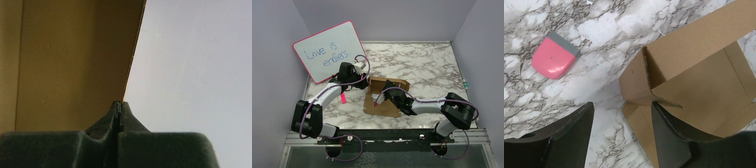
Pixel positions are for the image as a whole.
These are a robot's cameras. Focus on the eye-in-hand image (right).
> Does the rounded pink eraser at pixel (555, 59) measure less than 0.07 m from side to side? True or false?
True
